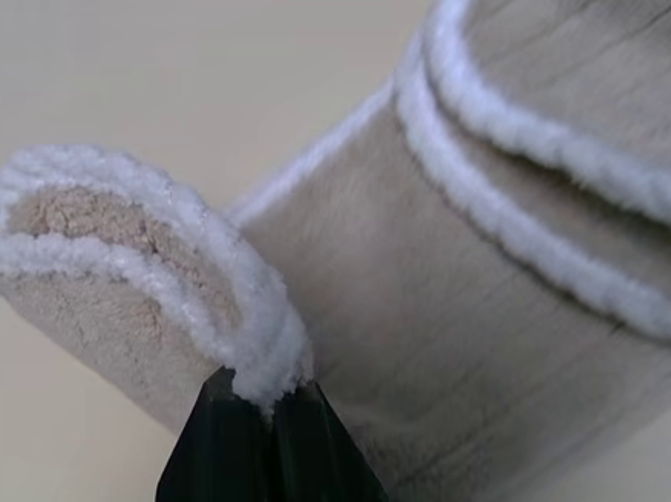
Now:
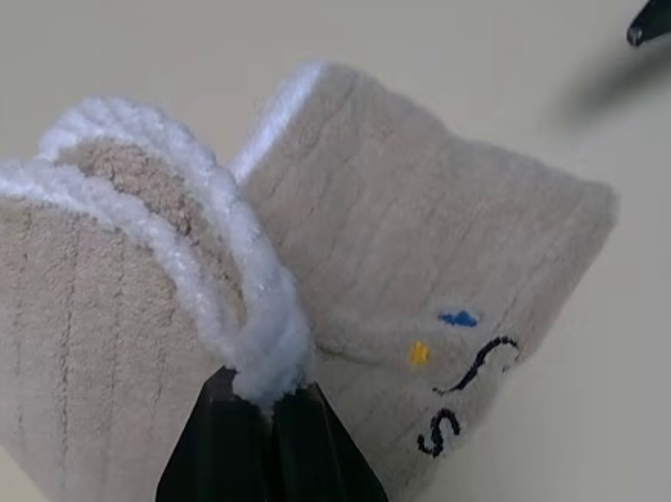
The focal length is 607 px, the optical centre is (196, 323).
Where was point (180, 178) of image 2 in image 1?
moved
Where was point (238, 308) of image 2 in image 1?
moved
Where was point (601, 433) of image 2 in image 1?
out of view
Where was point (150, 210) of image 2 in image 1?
moved
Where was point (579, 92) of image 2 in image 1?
out of view
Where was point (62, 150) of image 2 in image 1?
moved
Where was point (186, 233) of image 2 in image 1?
moved
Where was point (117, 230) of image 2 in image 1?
moved
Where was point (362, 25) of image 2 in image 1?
out of view
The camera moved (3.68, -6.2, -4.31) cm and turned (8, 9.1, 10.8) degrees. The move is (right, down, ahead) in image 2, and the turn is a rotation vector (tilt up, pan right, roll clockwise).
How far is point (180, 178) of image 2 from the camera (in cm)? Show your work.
Match in image 1: it moved, so can't triangulate
Depth ≈ 11.7 cm
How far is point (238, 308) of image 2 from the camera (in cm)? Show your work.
Match in image 1: it moved, so can't triangulate
Depth ≈ 11.0 cm
